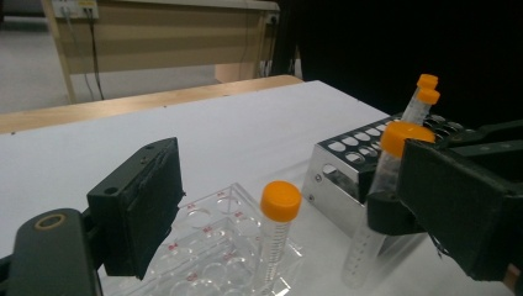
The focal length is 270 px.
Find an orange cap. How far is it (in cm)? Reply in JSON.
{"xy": [280, 202], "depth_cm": 13.6}
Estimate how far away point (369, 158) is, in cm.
27.0
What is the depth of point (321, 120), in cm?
49.8
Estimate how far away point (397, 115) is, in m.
0.39
